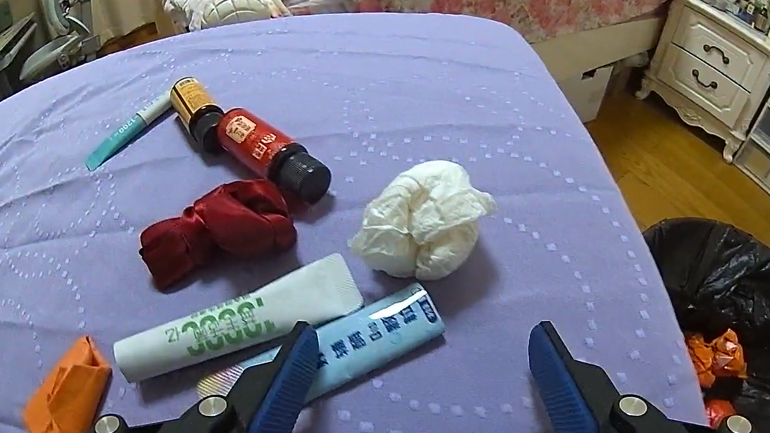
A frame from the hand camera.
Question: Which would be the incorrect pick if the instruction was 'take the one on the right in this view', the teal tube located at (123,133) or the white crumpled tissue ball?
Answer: the teal tube

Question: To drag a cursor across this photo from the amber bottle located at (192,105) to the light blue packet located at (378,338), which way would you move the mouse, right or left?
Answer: right

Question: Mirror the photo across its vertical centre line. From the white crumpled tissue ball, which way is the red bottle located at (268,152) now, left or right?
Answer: right

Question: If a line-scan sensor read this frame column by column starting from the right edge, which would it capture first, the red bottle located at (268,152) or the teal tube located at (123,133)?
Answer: the red bottle

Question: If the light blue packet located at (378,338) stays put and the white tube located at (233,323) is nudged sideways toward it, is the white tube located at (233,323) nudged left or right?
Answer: right

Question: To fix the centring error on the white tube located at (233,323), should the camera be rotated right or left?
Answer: left

